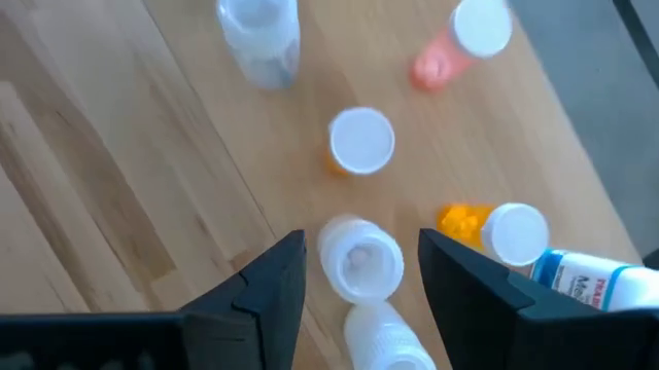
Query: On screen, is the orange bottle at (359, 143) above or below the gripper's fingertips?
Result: above
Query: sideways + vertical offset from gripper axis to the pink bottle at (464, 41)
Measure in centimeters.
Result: right: 4.6 cm / up: 6.4 cm
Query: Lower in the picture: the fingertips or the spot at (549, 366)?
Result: the spot at (549, 366)
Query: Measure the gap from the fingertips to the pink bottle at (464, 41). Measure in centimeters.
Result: 10.1 cm
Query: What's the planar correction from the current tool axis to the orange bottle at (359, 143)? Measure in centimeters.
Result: left: 0.1 cm / up: 2.5 cm
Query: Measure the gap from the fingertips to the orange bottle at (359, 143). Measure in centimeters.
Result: 4.1 cm
